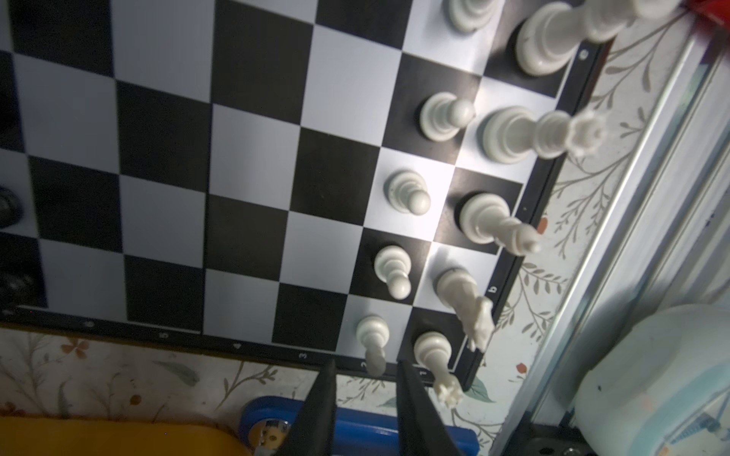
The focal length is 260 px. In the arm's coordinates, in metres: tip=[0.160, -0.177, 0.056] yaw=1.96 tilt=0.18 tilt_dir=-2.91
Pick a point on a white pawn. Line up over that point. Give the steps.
White pawn: at (442, 106)
Where the gripper would land: (361, 326)
Offset right in the image ≈ 0.029 m
Offset up in the image ≈ 0.089 m
Image right, in the arm's axes = (cos(yaw), sin(yaw)) = (cos(1.96), sin(1.96)) = (-0.379, 0.925)
Image up, in the arm's axes = (-sin(yaw), cos(yaw)) = (-0.925, -0.379)
Move = offset right × image right + offset up × image up = 0.029 × (-0.379, 0.925) + 0.089 × (-0.925, -0.379) = (-0.093, -0.007) m
Goal = tip + move = (0.160, -0.177) + (-0.093, -0.007) = (0.067, -0.184) m
Distance to move = √((-0.093)² + (-0.007)²) = 0.093 m
Lined up to begin with (within 0.02 m)? 0.093 ≥ 0.02, so no
